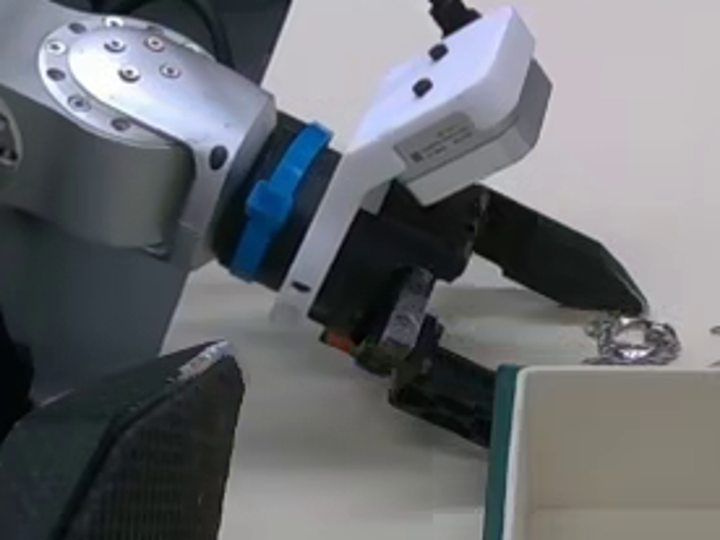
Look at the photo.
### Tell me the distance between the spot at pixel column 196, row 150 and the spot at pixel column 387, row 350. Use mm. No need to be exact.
About 76 millimetres apart.

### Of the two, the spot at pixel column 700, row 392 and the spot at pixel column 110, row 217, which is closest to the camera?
Pretty sure it's the spot at pixel column 700, row 392.

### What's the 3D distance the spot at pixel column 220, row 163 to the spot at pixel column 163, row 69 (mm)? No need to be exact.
33 millimetres

